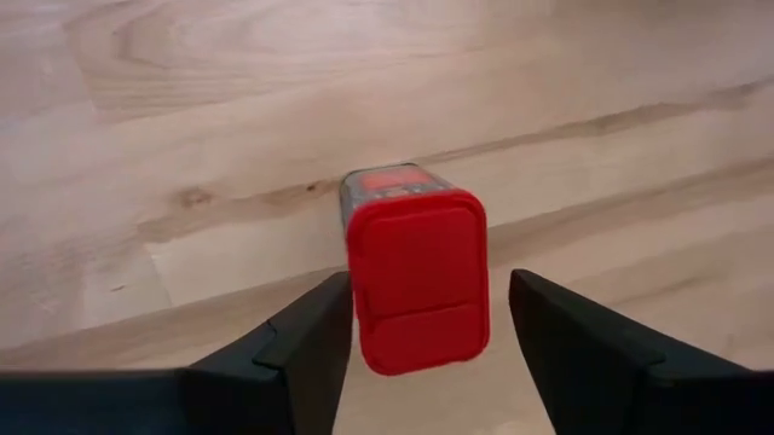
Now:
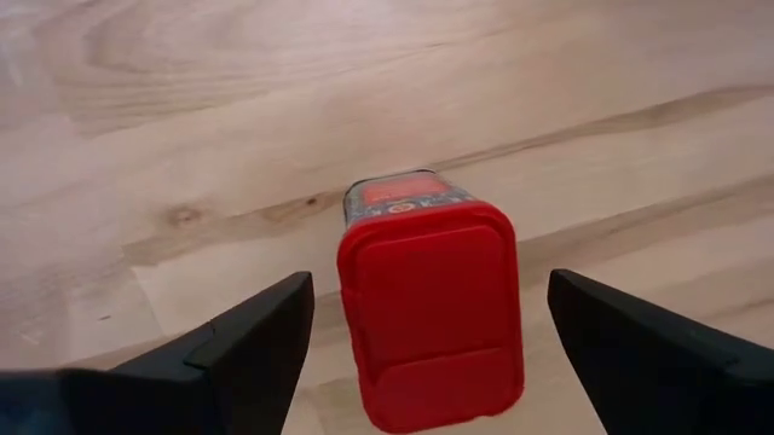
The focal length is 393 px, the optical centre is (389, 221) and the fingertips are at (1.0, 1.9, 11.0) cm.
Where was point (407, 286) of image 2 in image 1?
[402, 254]
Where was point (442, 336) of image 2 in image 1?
[426, 295]
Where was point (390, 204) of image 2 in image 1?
[386, 190]
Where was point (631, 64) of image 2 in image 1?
[586, 80]
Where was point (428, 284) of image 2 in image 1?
[418, 253]
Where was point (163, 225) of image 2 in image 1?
[176, 206]
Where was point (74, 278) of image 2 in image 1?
[89, 252]
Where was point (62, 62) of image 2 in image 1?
[91, 55]
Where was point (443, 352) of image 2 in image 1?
[426, 308]
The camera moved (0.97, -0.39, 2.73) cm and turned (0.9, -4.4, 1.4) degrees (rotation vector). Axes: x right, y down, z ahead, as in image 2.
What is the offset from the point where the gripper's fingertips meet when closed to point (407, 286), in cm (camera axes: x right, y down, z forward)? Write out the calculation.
In image 1: (402, 254)
Lens distortion: small
With the camera's turn undone = (402, 254) rotated by (-0.9, 4.4, -1.4) degrees = (433, 260)
Shift in x = 433 − 407 = 26 px
Pixels from centre = 433 − 389 = 44 px
Depth = (focal length × move right − pixels from centre × move ahead) ÷ shift = (393 × 0.97 − 44 × 2.73) ÷ 26 = (381.21 − 120.12) ÷ 26 = 261.09 ÷ 26 = 10.0 cm
Right of the camera = (x − centre x) × depth ÷ focal length = (407 − 389) × 10.0 ÷ 393 = 0.5 cm
Down from the camera = (y − centre y) × depth ÷ focal length = (286 − 221) × 10.0 ÷ 393 = 1.7 cm
From the fingertips = (right, down, depth) − fingertips = (0.5, 1.7, 10.0) − (1.0, 1.9, 11.0) = (-0.5, -0.2, -1.0) cm
Is that point where the fingertips would close? yes
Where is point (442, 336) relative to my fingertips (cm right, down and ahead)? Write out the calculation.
In image 1: (426, 295)
Lens distortion: small
With the camera's turn undone = (426, 295) rotated by (-0.9, 4.4, -1.4) degrees = (459, 301)
Shift in y = 301 − 336 = -35 px
Pixels from centre = 301 − 221 = 80 px
Depth = (focal length × move down − pixels from centre × move ahead) ÷ shift = (393 × (-0.39) − 80 × 2.73) ÷ (-35) = (-153.27 − 218.4) ÷ (-35) = -371.67 ÷ (-35) = 10.6 cm
Right of the camera = (x − centre x) × depth ÷ focal length = (442 − 389) × 10.6 ÷ 393 = 1.4 cm
Down from the camera = (y − centre y) × depth ÷ focal length = (336 − 221) × 10.6 ÷ 393 = 3.1 cm
From the fingertips = (right, down, depth) − fingertips = (1.4, 3.1, 10.6) − (1.0, 1.9, 11.0) = (0.4, 1.2, -0.4) cm
Is that point where the fingertips would close? maybe
